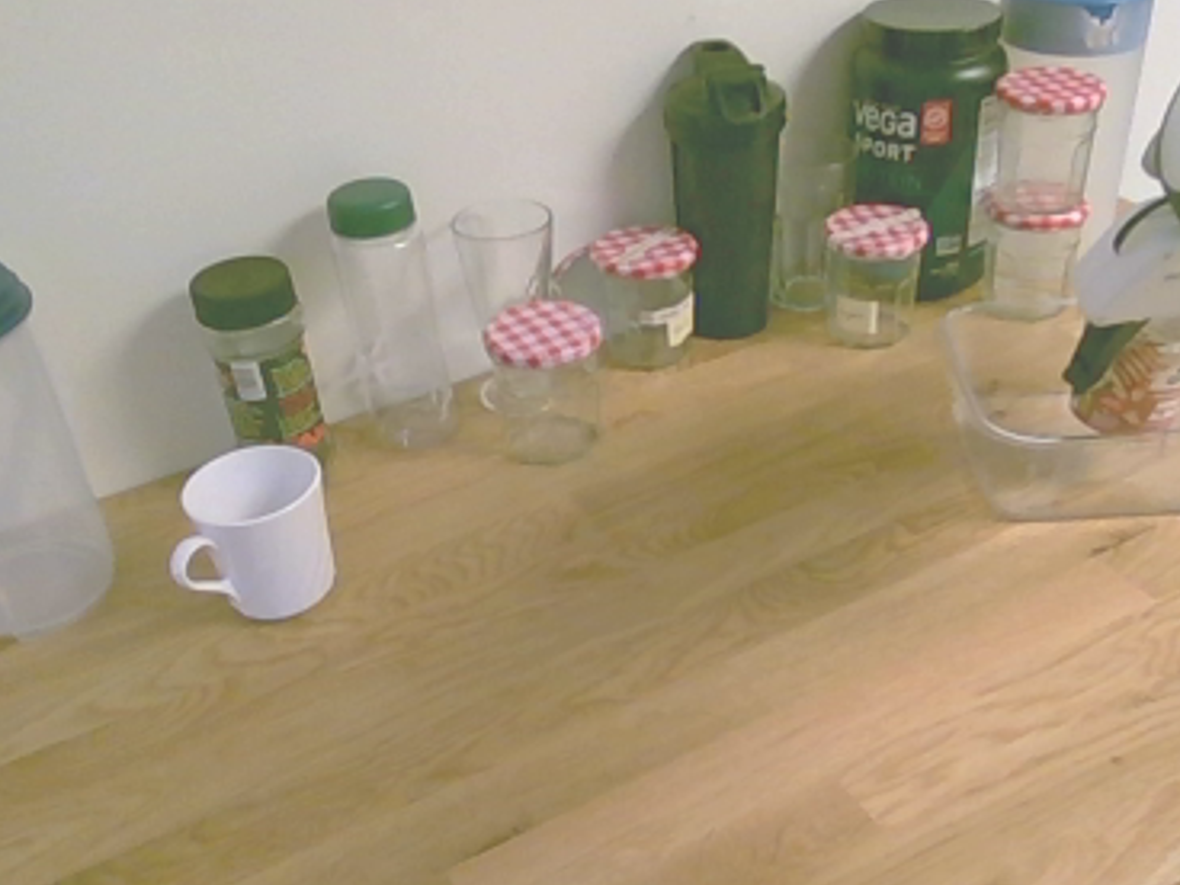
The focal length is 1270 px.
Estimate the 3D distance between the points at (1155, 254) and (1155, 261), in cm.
0.5
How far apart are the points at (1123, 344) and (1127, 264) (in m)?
0.096
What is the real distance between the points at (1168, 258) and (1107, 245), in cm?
3.4
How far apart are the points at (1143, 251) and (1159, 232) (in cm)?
1.2
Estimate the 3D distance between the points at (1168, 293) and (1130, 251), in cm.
4.9
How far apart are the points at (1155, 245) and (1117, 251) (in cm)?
2.1
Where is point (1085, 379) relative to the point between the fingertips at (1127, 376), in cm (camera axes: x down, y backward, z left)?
0.5, 2.8, 3.7
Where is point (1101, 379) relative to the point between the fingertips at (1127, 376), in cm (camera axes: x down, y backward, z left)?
0.6, 3.6, 3.0
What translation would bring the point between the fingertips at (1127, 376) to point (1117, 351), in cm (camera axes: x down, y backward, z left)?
-0.9, 6.6, 3.1
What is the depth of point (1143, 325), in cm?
75.7
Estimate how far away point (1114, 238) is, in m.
0.684
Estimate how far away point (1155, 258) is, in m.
0.676
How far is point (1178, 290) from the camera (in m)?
0.716
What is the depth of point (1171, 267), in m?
0.690
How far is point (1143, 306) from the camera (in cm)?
71.9
